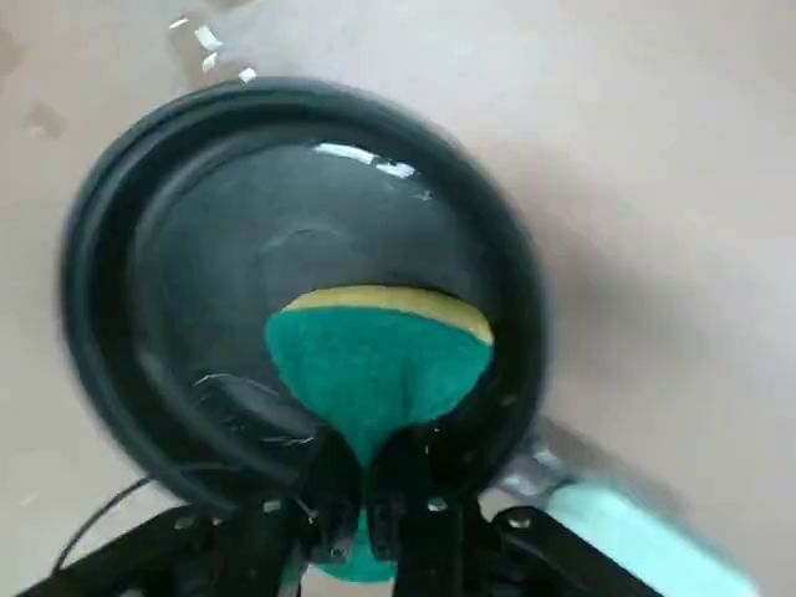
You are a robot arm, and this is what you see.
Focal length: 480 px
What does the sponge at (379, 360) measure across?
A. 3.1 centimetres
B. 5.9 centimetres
B
